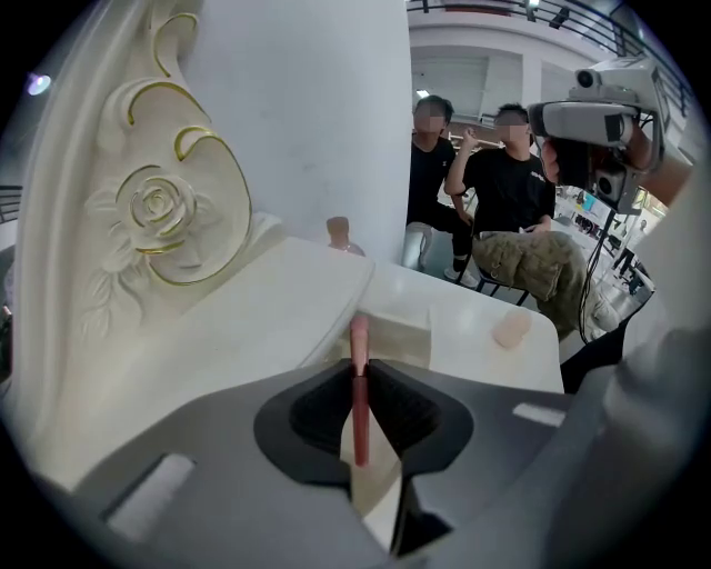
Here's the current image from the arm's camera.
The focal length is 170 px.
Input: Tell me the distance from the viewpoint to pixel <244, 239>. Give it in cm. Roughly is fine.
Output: That's 15 cm.
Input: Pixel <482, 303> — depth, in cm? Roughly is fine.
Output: Close to 23 cm.
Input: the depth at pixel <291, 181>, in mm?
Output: Around 212 mm.
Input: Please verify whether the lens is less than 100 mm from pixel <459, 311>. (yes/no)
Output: No.
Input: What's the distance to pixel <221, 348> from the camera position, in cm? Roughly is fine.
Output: It's 10 cm away.
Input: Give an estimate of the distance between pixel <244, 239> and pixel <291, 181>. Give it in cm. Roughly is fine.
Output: Estimated: 12 cm.
